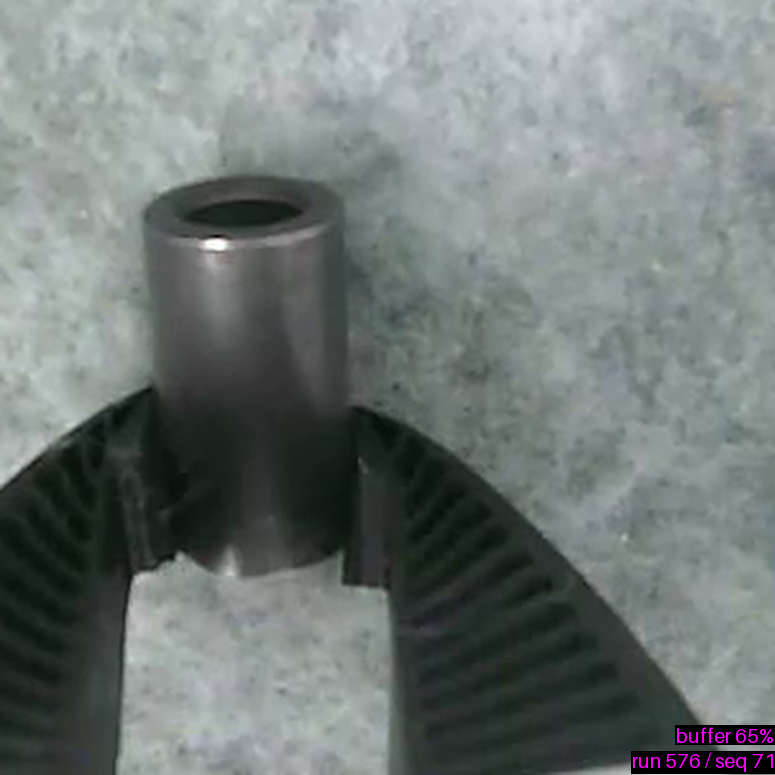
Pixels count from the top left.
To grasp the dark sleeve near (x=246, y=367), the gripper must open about 2 centimeters.
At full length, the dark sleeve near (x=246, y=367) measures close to 4 centimeters.
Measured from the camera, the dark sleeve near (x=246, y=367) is 10 centimeters away.
